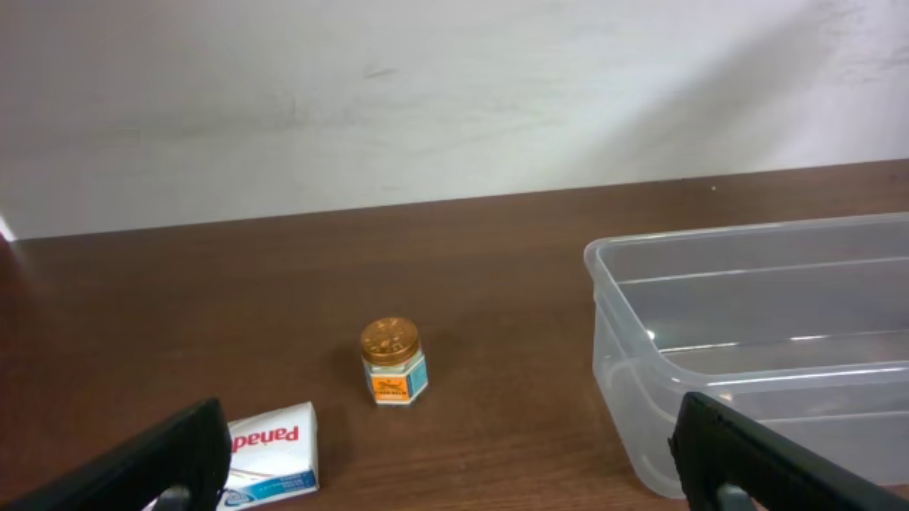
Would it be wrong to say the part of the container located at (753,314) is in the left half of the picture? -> Yes.
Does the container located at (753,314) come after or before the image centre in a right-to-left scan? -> Before.
